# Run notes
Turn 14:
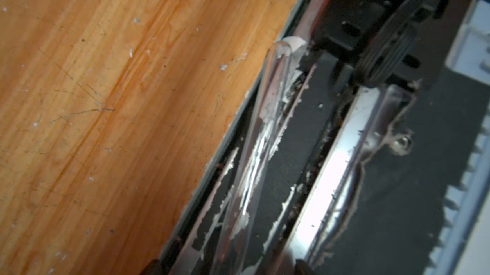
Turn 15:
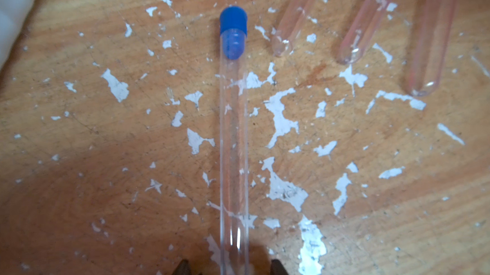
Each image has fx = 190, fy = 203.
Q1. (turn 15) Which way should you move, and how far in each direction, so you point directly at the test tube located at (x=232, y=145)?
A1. right by 0.1 in; up by 2.0 in

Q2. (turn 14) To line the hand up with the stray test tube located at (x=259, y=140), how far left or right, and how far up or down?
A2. right by 0.7 in; up by 2.0 in

